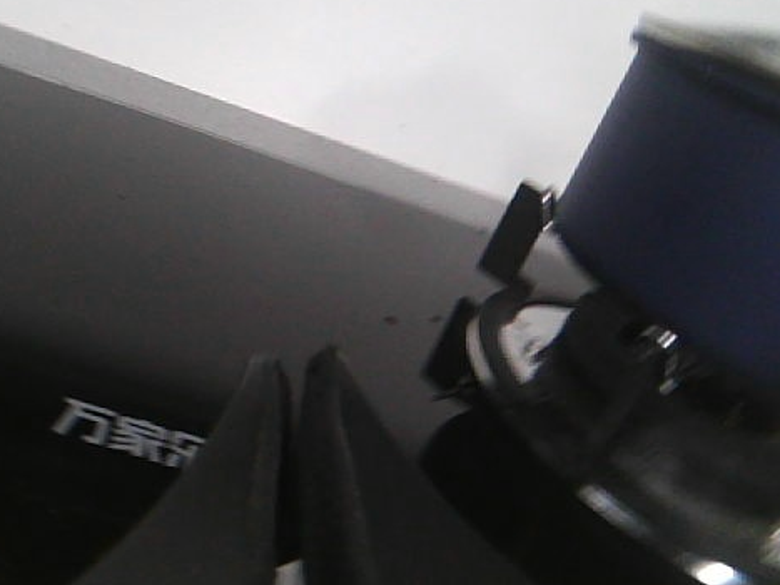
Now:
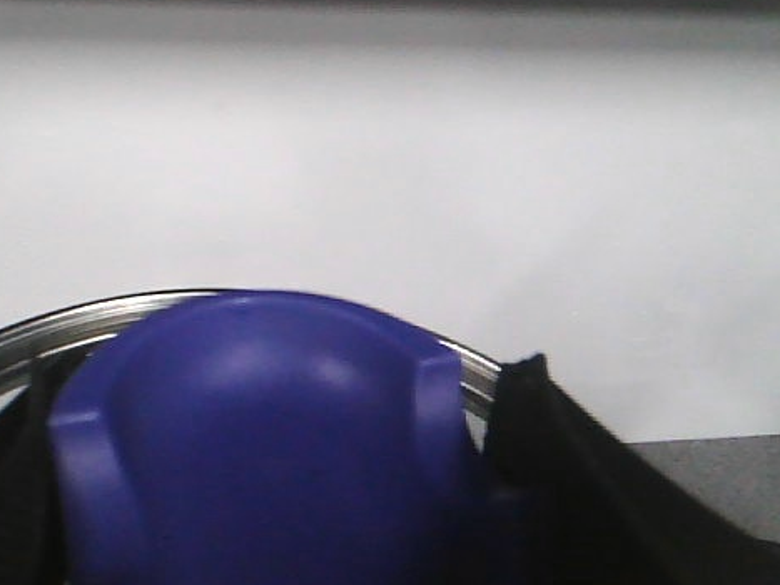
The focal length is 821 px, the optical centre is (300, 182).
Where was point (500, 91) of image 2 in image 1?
out of view
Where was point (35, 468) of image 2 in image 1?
on the gripper
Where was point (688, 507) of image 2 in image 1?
on the gripper
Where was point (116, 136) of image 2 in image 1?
out of view
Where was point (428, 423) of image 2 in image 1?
moved
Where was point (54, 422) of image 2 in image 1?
on the gripper
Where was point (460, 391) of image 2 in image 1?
on the gripper
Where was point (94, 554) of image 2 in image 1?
on the gripper
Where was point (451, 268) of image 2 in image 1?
[542, 1]
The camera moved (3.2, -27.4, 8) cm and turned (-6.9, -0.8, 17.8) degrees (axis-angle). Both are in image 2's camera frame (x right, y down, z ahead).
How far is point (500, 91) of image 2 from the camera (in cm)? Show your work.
Match in image 1: out of view, so can't triangulate
Estimated depth: about 40.1 cm
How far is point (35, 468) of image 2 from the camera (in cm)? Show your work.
Match in image 1: it moves with the camera, so can't triangulate
Estimated depth: about 8.0 cm
